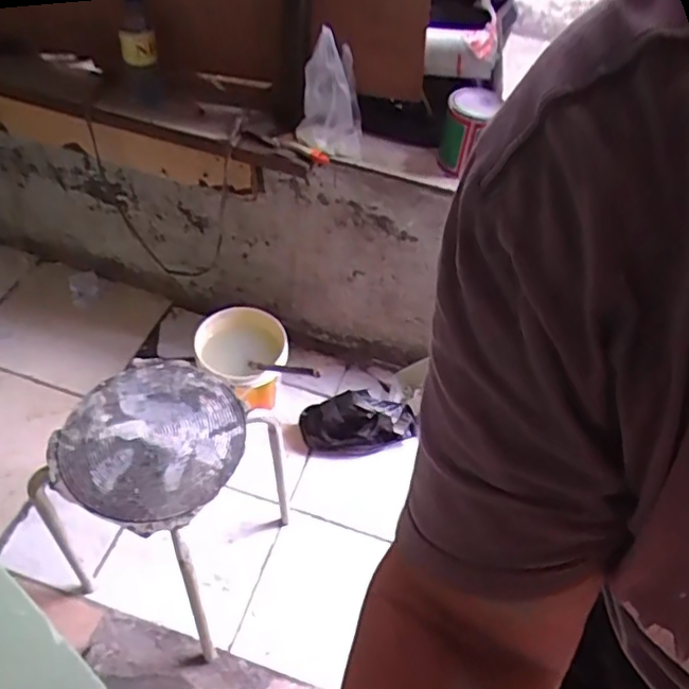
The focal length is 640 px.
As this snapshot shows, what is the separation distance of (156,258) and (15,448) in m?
0.596

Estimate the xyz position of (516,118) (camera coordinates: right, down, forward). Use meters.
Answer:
(0.063, -0.082, 0.234)

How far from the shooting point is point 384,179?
1.300m

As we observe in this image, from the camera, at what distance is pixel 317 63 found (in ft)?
3.893

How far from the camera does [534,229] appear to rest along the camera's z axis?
8.65 inches

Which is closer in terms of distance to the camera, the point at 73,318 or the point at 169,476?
the point at 169,476

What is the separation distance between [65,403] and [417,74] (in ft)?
3.707

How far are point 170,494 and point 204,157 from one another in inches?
32.36

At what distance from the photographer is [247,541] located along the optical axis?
133.6 centimetres

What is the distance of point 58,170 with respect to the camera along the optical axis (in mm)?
1813

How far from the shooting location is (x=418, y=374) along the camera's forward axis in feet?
5.434

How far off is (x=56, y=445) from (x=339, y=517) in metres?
0.700

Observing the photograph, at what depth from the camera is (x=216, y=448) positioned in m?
0.941

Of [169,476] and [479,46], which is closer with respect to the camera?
[169,476]

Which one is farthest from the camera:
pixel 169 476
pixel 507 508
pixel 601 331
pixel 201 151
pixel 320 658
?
pixel 201 151

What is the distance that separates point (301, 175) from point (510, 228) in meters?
1.218

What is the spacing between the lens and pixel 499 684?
0.280m

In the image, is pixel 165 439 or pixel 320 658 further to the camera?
pixel 320 658

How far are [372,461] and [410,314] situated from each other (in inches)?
14.22

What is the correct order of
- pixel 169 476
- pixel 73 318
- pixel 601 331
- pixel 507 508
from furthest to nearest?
1. pixel 73 318
2. pixel 169 476
3. pixel 507 508
4. pixel 601 331

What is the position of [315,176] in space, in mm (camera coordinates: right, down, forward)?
(-61, -352, 1345)

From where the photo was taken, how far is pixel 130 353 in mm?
1788

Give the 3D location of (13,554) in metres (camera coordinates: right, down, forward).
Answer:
(-0.665, 0.423, 1.290)
